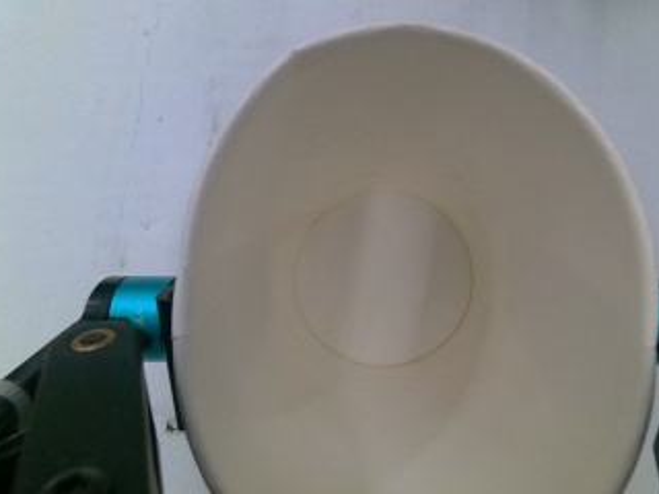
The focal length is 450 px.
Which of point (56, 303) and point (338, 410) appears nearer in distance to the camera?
point (338, 410)

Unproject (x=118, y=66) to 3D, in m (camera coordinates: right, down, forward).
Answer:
(-0.106, -0.090, 0.227)

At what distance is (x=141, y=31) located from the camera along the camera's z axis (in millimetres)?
230

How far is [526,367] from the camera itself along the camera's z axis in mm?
86

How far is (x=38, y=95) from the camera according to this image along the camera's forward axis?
22.9 cm

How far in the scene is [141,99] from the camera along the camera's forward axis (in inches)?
8.72

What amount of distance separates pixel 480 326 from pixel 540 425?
0.026m

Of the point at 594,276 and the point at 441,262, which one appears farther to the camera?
the point at 441,262

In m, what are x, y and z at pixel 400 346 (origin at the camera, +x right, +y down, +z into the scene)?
(0.018, 0.025, 0.110)

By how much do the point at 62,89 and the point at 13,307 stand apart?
109 millimetres

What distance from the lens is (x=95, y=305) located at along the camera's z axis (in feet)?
0.268

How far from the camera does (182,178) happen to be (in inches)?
8.28

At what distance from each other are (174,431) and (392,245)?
0.433 feet

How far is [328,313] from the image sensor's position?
0.111 metres

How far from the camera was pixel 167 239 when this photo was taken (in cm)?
20.5

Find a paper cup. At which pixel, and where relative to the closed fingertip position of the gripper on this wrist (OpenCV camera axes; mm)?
(414,278), offset (8, 0, -2)

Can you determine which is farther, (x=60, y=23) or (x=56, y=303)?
(x=60, y=23)

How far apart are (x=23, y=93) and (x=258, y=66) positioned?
0.121 metres
